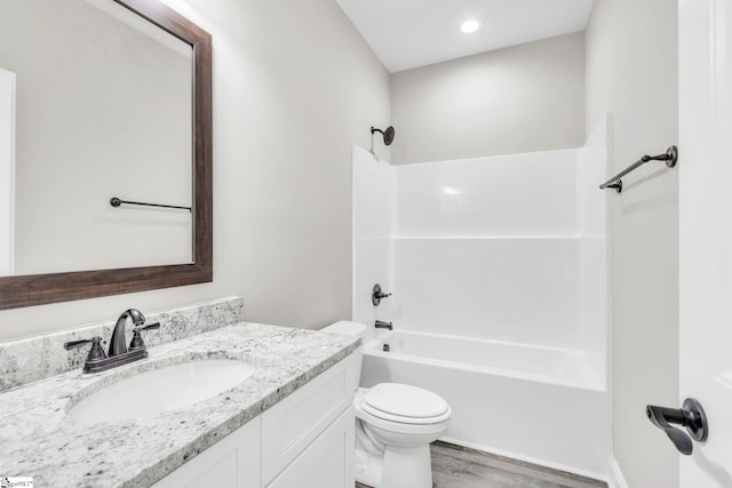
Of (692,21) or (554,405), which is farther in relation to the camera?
(554,405)

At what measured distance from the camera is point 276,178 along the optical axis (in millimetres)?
1680

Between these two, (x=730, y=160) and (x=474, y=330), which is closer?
(x=730, y=160)

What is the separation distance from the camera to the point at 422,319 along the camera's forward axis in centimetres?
299

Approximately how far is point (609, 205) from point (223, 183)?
195 cm

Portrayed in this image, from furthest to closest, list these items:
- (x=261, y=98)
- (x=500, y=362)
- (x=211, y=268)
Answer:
(x=500, y=362), (x=261, y=98), (x=211, y=268)

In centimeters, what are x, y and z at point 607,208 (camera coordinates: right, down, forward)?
(132, -19, 181)

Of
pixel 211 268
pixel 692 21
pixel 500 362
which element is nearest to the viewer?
pixel 692 21

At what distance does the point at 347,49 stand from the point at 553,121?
66.8 inches

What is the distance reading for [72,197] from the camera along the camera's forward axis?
0.93m

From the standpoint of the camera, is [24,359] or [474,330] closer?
[24,359]

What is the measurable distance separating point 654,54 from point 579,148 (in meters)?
1.44

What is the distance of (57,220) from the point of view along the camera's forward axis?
2.95ft

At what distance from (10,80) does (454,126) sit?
2783 mm

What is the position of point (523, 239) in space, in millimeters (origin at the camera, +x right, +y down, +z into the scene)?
(1256, -37, 2664)

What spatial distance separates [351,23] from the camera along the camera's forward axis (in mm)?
2443

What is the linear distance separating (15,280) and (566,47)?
11.2 ft

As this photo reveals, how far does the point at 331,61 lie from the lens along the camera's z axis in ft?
7.19

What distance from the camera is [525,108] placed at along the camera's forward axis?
2.73m

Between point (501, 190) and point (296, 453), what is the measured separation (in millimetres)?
2520

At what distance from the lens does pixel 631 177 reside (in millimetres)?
1460

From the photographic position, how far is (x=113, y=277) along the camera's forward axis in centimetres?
101

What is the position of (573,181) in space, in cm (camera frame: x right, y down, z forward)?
(160, -48, 257)
